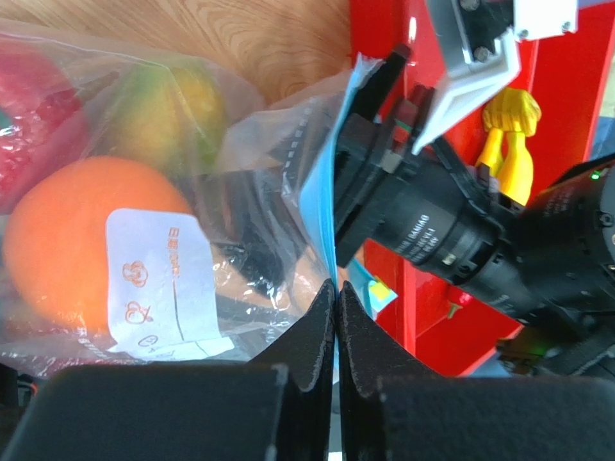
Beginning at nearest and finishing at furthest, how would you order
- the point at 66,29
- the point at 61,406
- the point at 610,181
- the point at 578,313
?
1. the point at 61,406
2. the point at 610,181
3. the point at 578,313
4. the point at 66,29

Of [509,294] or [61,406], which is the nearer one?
[61,406]

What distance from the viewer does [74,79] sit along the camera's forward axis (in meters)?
0.227

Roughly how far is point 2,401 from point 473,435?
0.242 meters

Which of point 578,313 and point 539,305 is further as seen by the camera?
point 539,305

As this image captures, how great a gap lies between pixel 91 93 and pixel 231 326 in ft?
0.489

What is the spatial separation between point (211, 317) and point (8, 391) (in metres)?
0.121

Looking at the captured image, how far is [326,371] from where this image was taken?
0.240ft

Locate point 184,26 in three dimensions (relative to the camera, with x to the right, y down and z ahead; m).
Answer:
(-0.073, -0.122, 0.255)

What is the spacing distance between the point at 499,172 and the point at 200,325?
1.121 ft

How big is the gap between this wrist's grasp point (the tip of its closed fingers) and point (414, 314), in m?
0.236

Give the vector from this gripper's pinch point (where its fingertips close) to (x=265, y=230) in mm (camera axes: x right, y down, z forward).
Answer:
(-28, -20, 29)

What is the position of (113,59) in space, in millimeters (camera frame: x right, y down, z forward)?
(-106, -94, 237)

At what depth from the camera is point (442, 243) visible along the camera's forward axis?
0.649ft

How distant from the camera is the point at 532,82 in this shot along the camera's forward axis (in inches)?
18.01

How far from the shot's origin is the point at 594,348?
171mm

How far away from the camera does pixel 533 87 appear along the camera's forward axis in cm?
45.9

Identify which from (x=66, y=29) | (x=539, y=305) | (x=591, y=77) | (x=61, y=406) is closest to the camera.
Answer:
(x=61, y=406)

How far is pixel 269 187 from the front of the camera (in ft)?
0.578

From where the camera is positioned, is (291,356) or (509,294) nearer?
(291,356)

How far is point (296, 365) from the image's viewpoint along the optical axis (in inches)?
3.03

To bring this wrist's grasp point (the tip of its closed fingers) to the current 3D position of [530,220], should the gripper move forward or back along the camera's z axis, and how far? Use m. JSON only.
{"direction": "forward", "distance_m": 0.027}

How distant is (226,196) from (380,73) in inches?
3.95

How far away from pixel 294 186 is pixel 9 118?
14.9cm

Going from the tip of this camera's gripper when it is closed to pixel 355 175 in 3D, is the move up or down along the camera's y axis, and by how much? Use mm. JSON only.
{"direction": "up", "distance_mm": 41}

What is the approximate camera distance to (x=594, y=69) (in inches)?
15.79

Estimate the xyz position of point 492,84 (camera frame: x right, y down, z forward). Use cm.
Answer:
(7.1, -5.5, 15.3)
